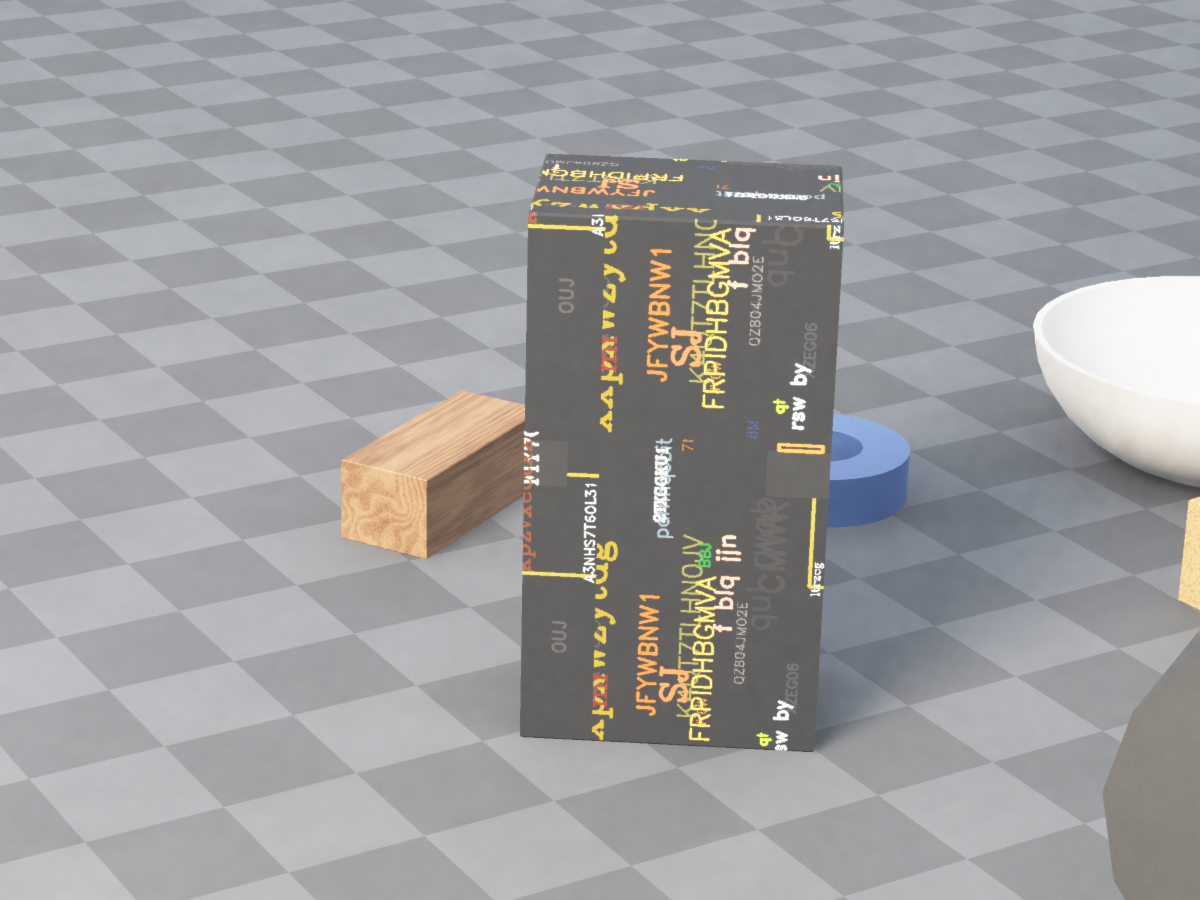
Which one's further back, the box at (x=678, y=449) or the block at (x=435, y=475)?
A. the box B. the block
B
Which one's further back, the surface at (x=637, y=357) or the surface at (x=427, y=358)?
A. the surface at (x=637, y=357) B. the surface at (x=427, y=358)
B
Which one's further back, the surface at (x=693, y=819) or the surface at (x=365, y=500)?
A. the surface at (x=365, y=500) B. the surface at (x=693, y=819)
A
